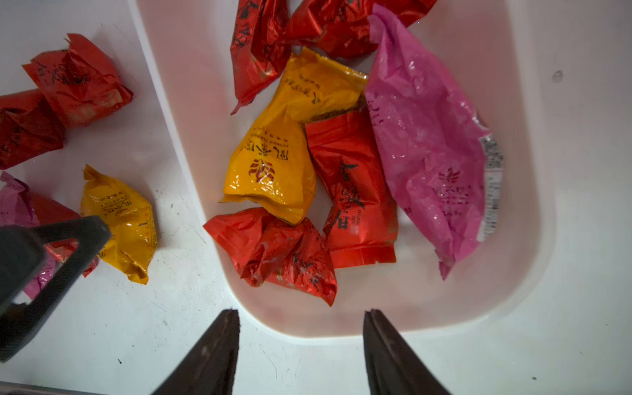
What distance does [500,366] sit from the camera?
0.17 metres

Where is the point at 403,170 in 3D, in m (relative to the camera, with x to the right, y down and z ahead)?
(0.056, -0.015, 0.129)

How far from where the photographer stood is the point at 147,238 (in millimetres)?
209

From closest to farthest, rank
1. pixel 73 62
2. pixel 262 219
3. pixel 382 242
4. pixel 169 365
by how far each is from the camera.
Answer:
1. pixel 262 219
2. pixel 382 242
3. pixel 73 62
4. pixel 169 365

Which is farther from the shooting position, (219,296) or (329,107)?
(219,296)

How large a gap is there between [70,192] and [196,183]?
225 mm

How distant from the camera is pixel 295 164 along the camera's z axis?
13.7 cm

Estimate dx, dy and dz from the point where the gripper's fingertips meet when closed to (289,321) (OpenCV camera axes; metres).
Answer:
(-0.012, 0.022, 0.044)

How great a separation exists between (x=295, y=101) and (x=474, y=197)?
11.0 centimetres

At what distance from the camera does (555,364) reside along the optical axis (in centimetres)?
16.1

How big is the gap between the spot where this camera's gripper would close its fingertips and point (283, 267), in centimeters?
4.2

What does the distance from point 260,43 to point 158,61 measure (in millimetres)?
62

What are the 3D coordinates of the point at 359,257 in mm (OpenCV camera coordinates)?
(36, 39, 154)

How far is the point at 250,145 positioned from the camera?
13.6 centimetres

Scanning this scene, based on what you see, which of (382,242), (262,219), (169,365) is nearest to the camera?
(262,219)

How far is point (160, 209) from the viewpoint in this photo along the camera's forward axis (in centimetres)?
22.1

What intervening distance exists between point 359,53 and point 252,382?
294 mm

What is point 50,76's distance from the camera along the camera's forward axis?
18.8cm

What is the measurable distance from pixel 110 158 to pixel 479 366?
378mm

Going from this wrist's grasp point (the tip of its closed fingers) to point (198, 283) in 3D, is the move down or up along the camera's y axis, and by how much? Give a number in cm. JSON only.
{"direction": "down", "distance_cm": 3.1}

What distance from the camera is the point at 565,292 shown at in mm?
153

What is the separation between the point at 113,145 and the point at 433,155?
285 mm

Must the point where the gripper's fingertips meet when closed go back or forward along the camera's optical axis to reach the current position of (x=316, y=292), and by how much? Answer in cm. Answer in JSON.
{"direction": "forward", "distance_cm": 3.9}

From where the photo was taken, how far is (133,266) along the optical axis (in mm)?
198

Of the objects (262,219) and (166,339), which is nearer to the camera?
(262,219)

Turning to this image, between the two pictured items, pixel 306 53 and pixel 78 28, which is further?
pixel 78 28

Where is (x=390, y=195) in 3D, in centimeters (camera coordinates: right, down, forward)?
(5.4, -0.1, 14.4)
